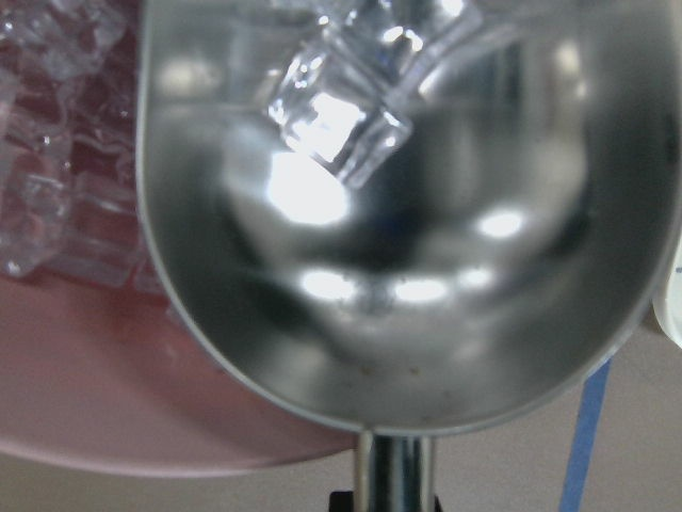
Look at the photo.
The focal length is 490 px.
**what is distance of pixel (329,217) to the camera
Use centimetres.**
roughly 11.1 centimetres

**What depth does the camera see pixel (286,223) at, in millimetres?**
roughly 110 millimetres

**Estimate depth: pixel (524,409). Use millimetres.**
roughly 93 millimetres

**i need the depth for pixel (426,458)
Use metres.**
roughly 0.100 metres

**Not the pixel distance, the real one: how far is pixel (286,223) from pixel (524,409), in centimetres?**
roughly 6.2 centimetres

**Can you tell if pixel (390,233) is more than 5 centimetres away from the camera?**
yes

